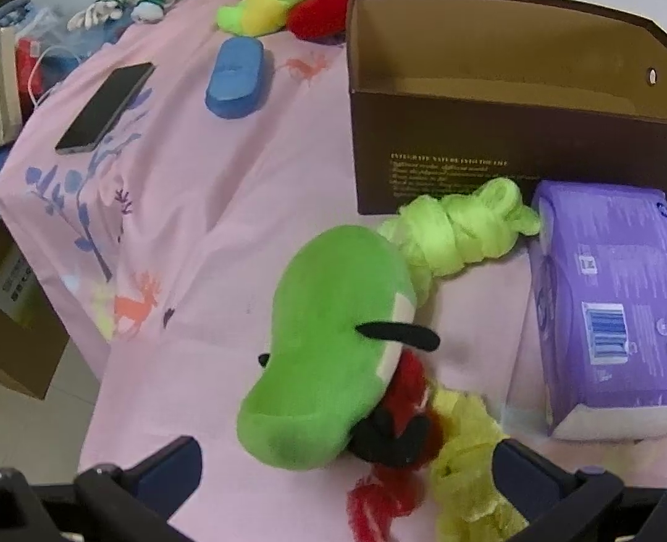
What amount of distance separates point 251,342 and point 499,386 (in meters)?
0.157

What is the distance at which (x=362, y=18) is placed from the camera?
1.306ft

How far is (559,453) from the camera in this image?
0.223m

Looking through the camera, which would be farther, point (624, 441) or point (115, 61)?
point (115, 61)

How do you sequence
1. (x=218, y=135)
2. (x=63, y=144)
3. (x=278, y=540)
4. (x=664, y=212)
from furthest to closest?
(x=63, y=144) → (x=218, y=135) → (x=664, y=212) → (x=278, y=540)

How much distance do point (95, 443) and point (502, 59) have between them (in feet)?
1.634

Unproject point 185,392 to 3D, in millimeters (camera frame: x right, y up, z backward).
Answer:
(-95, -75, -275)

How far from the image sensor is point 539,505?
3.86 inches

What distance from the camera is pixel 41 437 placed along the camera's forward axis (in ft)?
3.518

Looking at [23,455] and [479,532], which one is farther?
[23,455]

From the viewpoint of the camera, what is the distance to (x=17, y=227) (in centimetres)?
51.5

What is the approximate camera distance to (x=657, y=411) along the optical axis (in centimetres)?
18.3

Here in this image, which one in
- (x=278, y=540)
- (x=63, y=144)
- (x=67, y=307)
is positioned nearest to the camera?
(x=278, y=540)

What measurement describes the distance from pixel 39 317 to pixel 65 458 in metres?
0.405

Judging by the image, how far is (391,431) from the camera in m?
0.208

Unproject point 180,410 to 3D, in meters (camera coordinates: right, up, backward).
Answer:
(-0.097, -0.085, -0.268)

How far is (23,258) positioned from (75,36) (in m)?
0.678

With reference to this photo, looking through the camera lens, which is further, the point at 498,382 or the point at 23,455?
the point at 23,455

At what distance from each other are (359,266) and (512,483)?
13.6cm

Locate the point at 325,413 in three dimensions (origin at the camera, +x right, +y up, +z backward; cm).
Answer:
(-0.4, -6.3, -20.0)

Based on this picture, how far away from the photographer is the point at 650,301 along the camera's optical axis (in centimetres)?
20.8

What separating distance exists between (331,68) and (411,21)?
143mm

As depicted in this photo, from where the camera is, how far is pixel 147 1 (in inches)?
25.80
